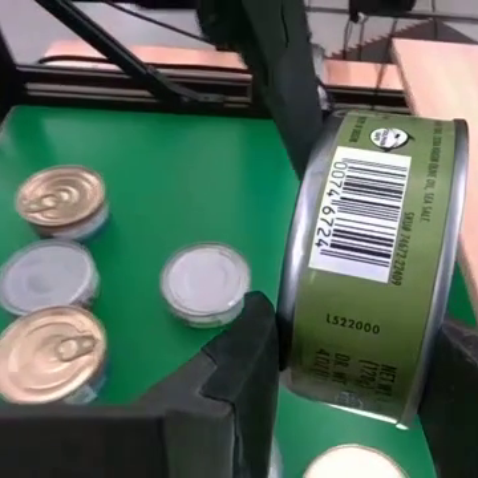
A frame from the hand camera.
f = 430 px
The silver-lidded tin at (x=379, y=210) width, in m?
0.034
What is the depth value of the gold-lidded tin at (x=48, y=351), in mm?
351
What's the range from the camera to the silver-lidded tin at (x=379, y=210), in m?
0.089
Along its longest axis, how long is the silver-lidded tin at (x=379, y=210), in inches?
2.7
